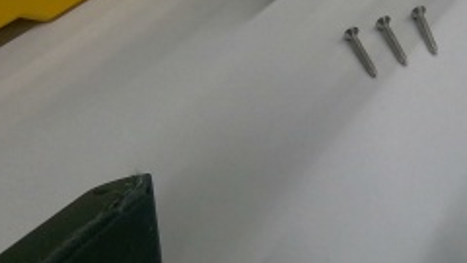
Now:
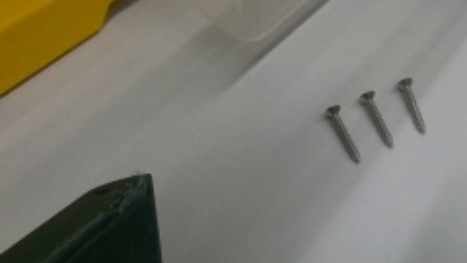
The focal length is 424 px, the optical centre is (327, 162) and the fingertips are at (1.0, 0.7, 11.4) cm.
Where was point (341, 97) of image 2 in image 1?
[359, 23]
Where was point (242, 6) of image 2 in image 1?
out of view
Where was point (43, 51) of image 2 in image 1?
out of view
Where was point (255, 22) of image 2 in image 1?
out of view
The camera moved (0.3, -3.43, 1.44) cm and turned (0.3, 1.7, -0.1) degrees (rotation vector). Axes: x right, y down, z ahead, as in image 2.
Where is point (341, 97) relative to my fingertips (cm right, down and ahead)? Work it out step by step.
Same point in image 1: (359, 23)
Lens distortion: small
Without the rotation = (359, 23) rotated by (-0.3, -1.7, 0.1) degrees = (347, 26)
Parallax in y = 26 - 97 = -71 px
Pixels from centre = 26 - 162 = -136 px
Depth = (focal length * move down - pixels from centre * move ahead) / parallax = (424 * (-3.43) - (-136) * 1.44) / (-71) = (-1454.32 - (-195.84)) / (-71) = -1258.48 / (-71) = 17.7 cm
Right of the camera = (x - centre x) * depth / focal length = (341 - 327) * 17.7 / 424 = 0.6 cm
Down from the camera = (y - centre y) * depth / focal length = (97 - 162) * 17.7 / 424 = -2.7 cm
Offset = (right, down, depth) - fingertips = (0.6, -2.7, 17.7) - (1.0, 0.7, 11.4) = (-0.4, -3.4, 6.3) cm
Between the fingers? no
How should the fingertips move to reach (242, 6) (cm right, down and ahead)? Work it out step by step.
Same point in image 1: out of view, so can't triangulate
Depth ≈ 13.8 cm
Right of the camera = (x - centre x) * depth / focal length = (242 - 327) * 13.8 / 424 = -2.8 cm
Down from the camera = (y - centre y) * depth / focal length = (6 - 162) * 13.8 / 424 = -5.1 cm
Offset = (right, down, depth) - fingertips = (-2.8, -5.1, 13.8) - (1.0, 0.7, 11.4) = (-3.8, -5.8, 2.4) cm
Between the fingers? no
